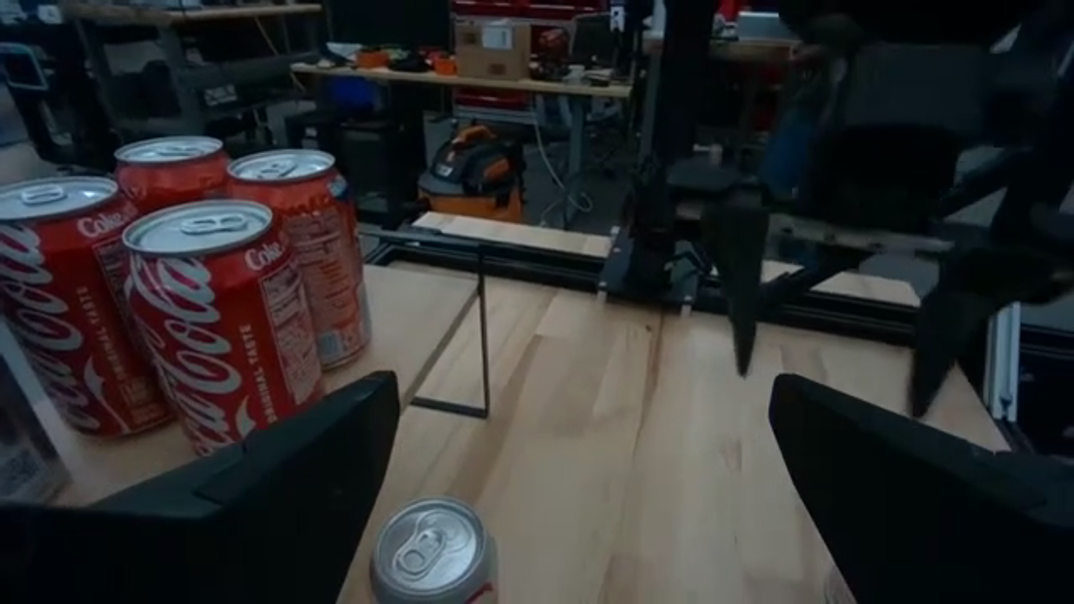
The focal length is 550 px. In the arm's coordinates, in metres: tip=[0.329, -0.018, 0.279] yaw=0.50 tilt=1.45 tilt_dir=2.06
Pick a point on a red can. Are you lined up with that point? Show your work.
Red can: pixel (64, 215)
Where the gripper would land if it went straight down: below the image
Gap right in the image: about -0.212 m
Gap up in the image: about 0.132 m
Image right, in the arm's axes = (cos(yaw), sin(yaw)) = (cos(0.50), sin(0.50)) = (0.878, 0.479)
Image up, in the arm's axes = (-sin(yaw), cos(yaw)) = (-0.479, 0.878)
Move = gap right * image right + gap up * image up = -0.212 * (0.878, 0.479) + 0.132 * (-0.479, 0.878) = (-0.249, 0.014) m
Goal = tip + move = (0.329, -0.018) + (-0.249, 0.014) = (0.080, -0.004) m
Length of the move = sqrt((-0.249)^2 + 0.014^2) = 0.249 m
Lined up (within 0.02 m)? 0.249 >= 0.02, so no
